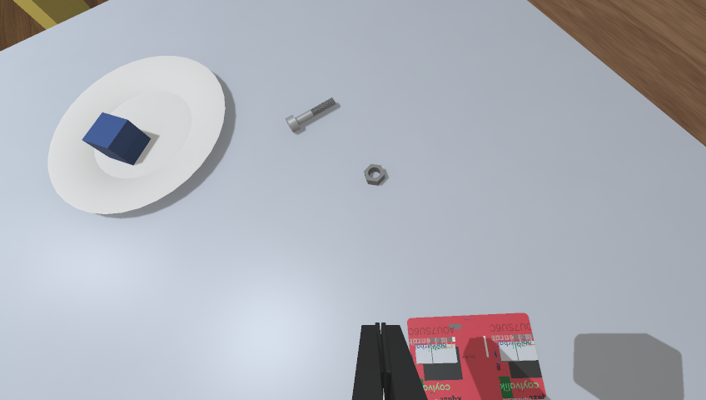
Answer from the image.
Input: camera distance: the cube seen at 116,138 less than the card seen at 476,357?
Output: No
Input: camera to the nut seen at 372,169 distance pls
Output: 11.9 inches
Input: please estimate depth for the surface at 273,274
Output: 11.1 inches
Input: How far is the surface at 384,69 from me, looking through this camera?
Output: 13.8 inches
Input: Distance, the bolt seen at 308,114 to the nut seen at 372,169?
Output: 3.4 inches
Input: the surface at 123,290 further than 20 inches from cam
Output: No
